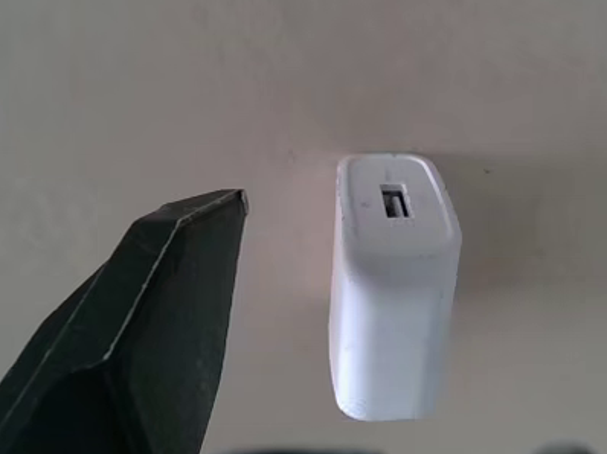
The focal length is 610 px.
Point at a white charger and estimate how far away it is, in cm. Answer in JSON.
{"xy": [391, 299], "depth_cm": 10.0}
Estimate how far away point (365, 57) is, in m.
0.136
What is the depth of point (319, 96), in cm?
13.9
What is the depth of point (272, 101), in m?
0.138
